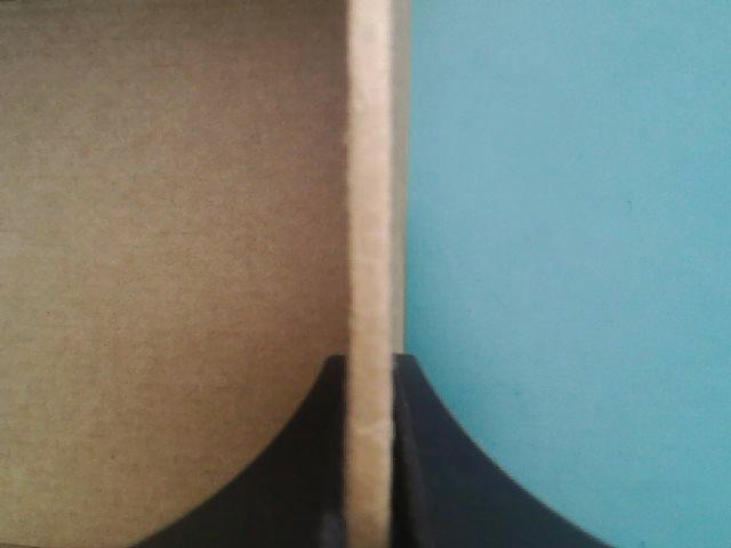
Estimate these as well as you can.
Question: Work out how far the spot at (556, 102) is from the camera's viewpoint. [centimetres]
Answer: 31.7

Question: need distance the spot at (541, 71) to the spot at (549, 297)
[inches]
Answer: 5.0

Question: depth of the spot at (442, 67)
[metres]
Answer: 0.327

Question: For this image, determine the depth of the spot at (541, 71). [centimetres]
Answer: 32.1

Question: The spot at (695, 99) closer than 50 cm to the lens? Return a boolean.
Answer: true

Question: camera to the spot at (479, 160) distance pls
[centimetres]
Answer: 31.6

